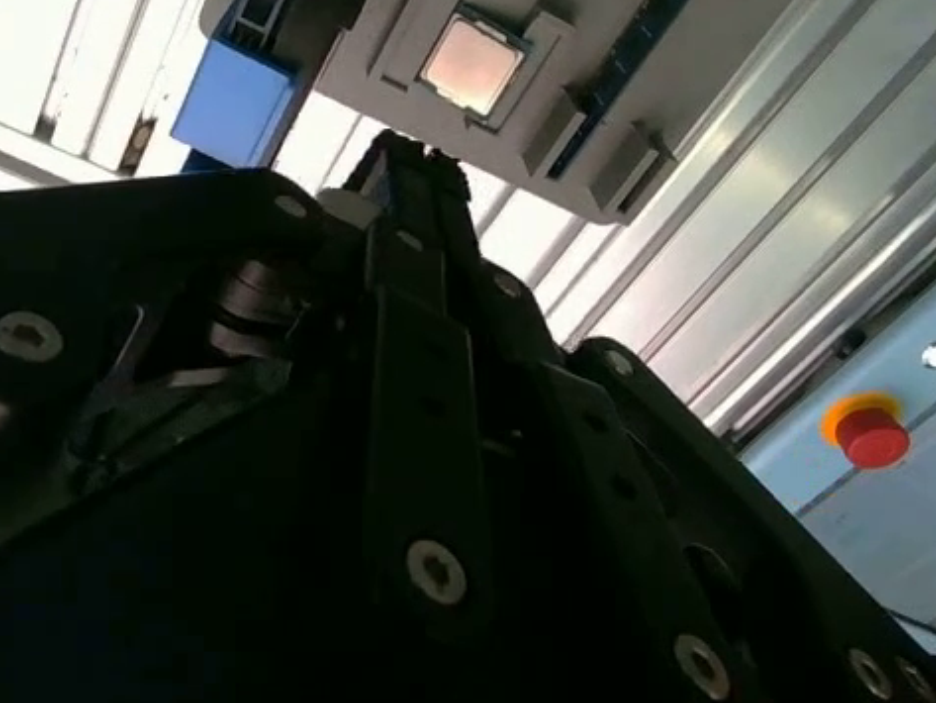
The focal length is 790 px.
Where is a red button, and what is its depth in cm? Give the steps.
Pixel: (873, 442)
Endpoints: (848, 459), (893, 419)
Apparent size = sqrt((893 - 848)**2 + (459 - 419)**2) = 60 px
Physical size ~ 2.8 cm
Depth = focal length * physical size / apparent size = 790 * 2.8 / 60 = 36.9 cm
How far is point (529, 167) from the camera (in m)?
0.332
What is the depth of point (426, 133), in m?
0.342
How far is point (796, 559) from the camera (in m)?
0.091
